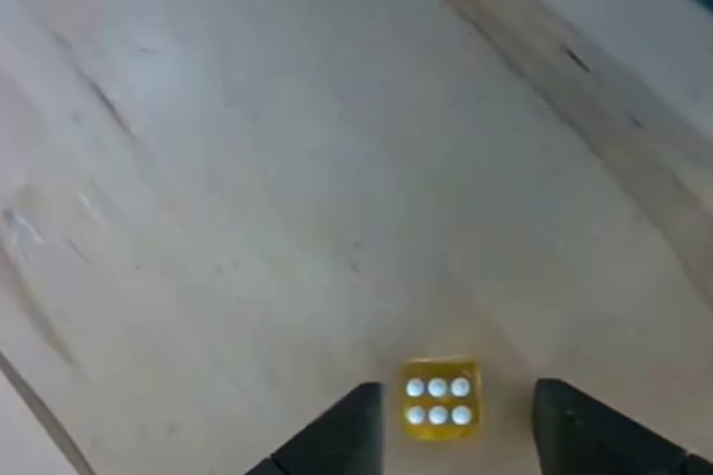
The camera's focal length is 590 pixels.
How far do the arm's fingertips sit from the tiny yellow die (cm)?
around 0.8 centimeters
